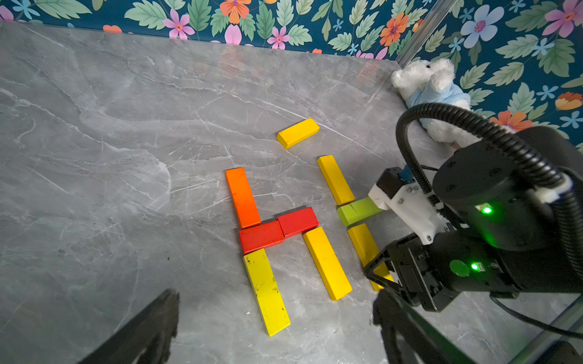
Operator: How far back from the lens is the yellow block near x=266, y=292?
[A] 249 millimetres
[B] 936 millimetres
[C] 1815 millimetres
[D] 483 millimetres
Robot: A
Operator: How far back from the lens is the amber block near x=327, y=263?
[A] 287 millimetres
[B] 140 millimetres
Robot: A
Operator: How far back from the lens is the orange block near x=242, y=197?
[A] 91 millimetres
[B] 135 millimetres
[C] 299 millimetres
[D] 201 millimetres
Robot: C
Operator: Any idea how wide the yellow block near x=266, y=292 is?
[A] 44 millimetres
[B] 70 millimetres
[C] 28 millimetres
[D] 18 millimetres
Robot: C
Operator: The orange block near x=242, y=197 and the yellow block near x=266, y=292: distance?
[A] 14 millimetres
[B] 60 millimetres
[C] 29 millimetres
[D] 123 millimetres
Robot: D
